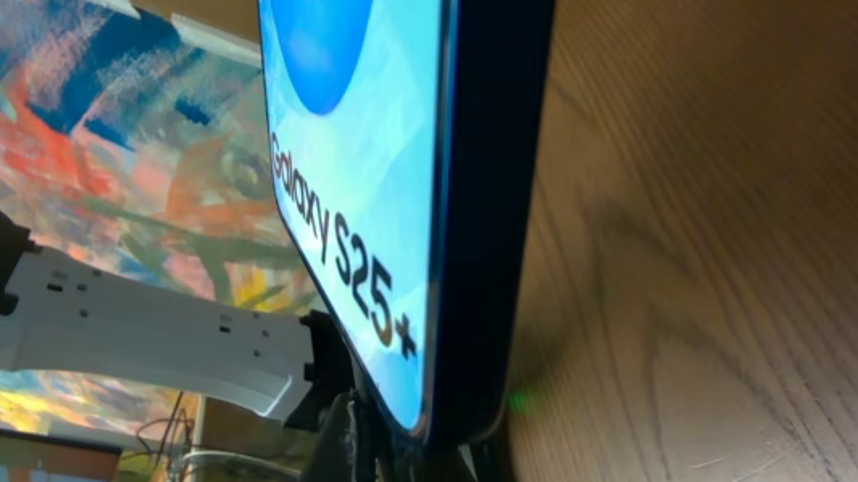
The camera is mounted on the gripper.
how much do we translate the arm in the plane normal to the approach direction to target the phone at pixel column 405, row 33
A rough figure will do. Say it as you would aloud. Zero centimetres right, then seven centimetres up.
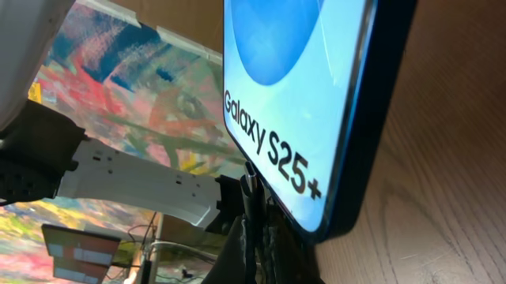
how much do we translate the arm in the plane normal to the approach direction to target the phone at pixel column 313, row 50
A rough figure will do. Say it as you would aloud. One centimetre right, then seven centimetres up.
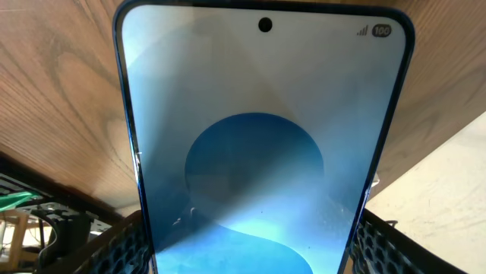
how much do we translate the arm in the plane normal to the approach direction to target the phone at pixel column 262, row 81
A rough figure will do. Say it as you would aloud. One centimetre right, then six centimetres up.
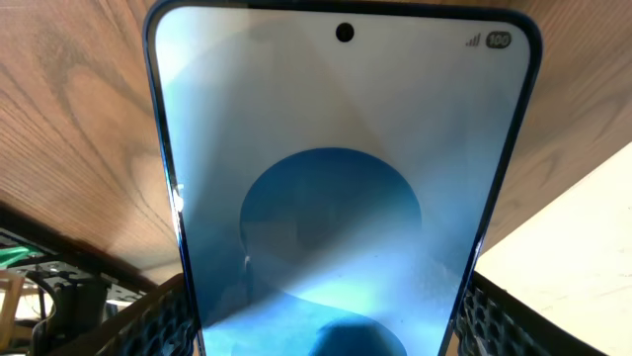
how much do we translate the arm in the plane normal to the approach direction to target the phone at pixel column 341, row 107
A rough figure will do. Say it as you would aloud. One centimetre right, then six centimetres up.
